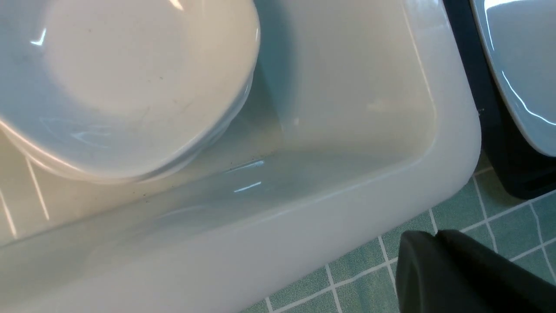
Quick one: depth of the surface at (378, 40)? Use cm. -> 16.5 cm.
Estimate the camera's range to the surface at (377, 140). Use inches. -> 7.0 in.
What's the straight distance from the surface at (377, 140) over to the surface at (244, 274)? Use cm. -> 8.8 cm.
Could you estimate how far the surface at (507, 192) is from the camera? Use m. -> 0.317 m.
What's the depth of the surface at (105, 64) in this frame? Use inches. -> 7.8 in.
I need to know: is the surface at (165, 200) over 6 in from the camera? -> Yes.
